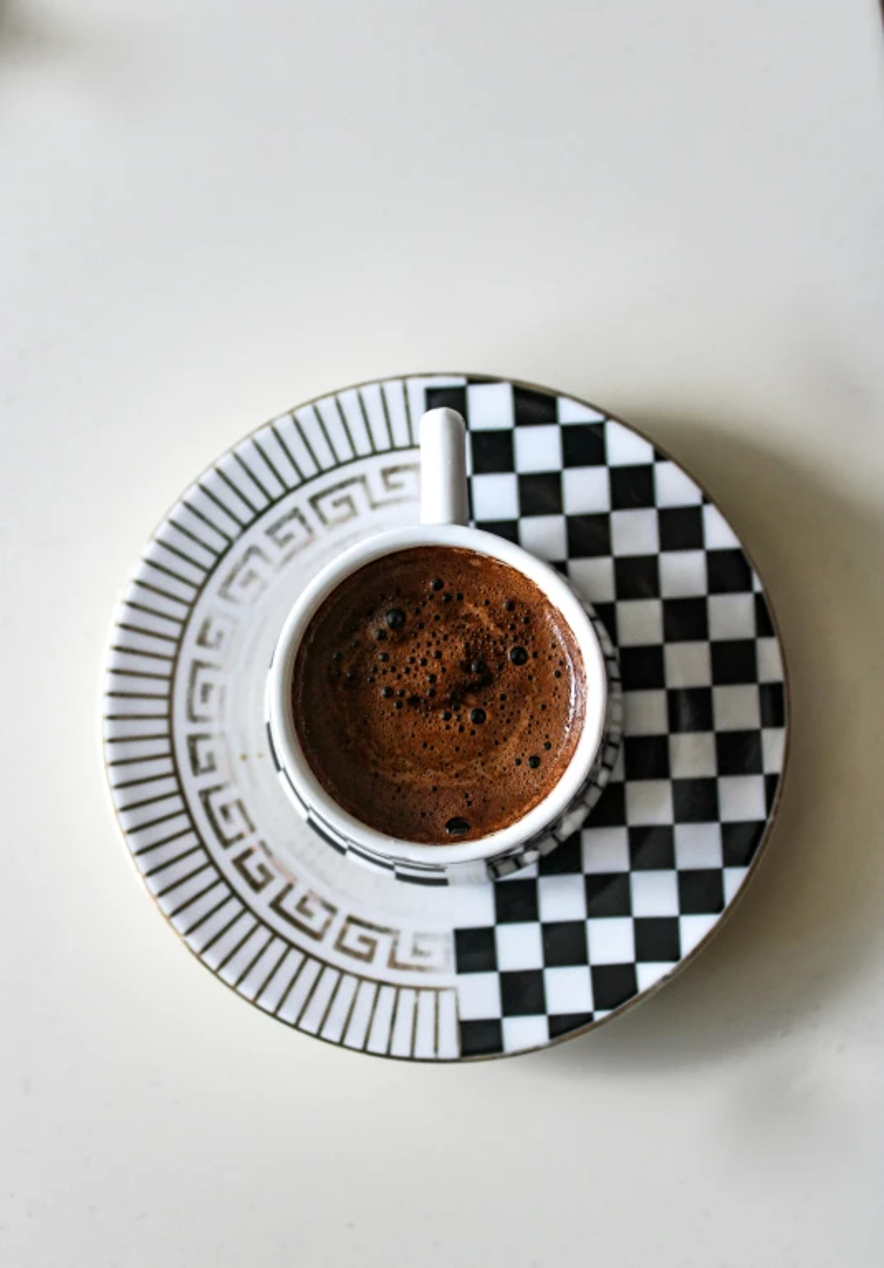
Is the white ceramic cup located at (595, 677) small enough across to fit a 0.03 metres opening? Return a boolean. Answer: false
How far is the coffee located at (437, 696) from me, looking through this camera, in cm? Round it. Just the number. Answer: 33
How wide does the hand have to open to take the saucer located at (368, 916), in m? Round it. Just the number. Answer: 0.12
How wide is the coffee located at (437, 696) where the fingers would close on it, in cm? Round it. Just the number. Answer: 5
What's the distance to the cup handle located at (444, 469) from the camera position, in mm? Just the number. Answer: 311
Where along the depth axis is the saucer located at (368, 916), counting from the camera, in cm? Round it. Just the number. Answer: 34
